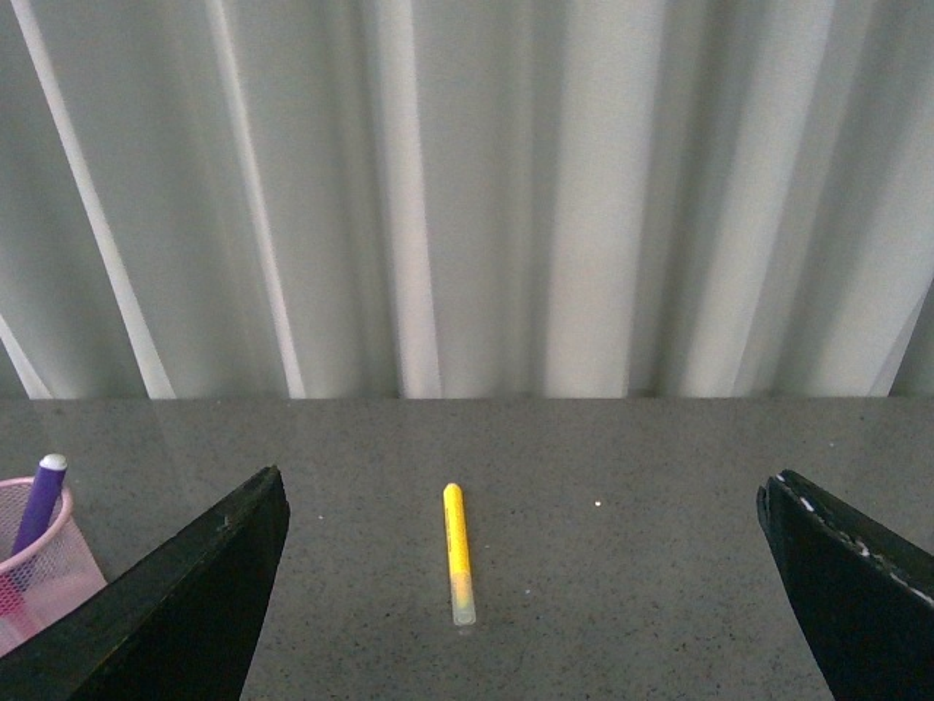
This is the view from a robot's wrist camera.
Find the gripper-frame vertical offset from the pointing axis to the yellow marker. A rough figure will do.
Go 284 mm down.
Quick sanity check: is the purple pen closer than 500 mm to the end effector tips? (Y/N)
Y
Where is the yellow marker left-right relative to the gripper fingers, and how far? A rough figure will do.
For the yellow marker: 17 mm to the left.
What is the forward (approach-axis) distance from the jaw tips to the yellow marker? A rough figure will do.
Roughly 233 mm.
